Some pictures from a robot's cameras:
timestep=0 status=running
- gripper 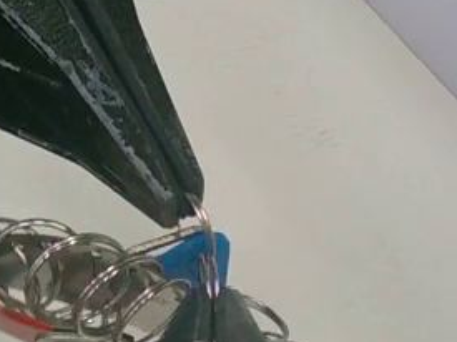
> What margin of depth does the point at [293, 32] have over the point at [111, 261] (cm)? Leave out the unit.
69.0
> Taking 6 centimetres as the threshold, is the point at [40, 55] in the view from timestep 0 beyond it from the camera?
Yes
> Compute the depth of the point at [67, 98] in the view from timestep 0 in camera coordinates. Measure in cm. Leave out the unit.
14.9
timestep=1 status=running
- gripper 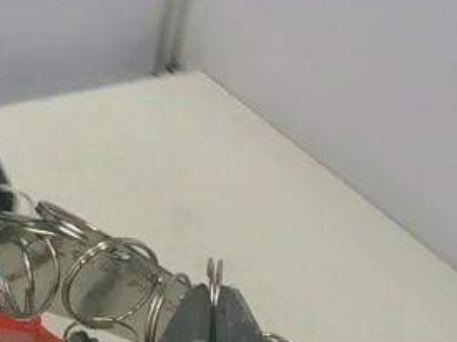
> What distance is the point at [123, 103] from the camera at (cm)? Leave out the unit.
85.8
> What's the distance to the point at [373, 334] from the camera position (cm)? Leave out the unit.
61.1
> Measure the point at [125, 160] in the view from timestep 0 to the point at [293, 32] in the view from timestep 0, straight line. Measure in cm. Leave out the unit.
71.2
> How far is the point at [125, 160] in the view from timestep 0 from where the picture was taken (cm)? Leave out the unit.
14.3
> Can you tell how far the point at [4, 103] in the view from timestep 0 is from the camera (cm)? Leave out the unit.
16.3
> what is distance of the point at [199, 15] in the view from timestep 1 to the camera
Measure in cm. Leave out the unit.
94.9
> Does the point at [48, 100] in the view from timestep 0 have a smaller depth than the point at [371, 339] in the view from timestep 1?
Yes
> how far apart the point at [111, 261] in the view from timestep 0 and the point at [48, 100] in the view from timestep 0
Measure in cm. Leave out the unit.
4.4
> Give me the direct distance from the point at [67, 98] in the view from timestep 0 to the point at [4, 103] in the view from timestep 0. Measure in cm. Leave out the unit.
2.4
